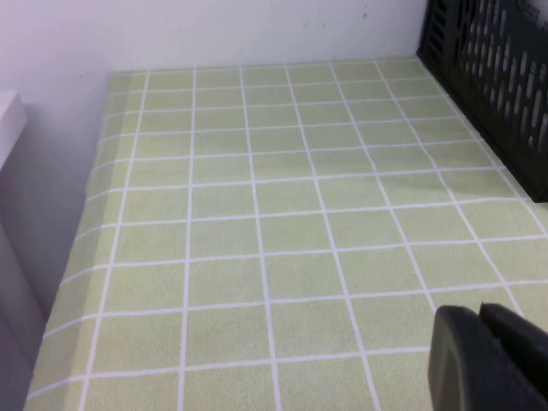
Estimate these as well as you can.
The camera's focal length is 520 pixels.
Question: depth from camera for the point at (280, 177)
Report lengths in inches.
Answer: ~17 inches

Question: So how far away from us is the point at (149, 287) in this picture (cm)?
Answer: ~33 centimetres

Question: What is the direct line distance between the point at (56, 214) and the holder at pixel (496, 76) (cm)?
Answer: ~56 centimetres

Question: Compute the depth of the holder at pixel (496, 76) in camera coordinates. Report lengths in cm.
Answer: ~45 centimetres

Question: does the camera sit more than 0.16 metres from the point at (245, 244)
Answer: yes

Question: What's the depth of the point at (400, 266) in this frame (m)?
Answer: ~0.34 metres

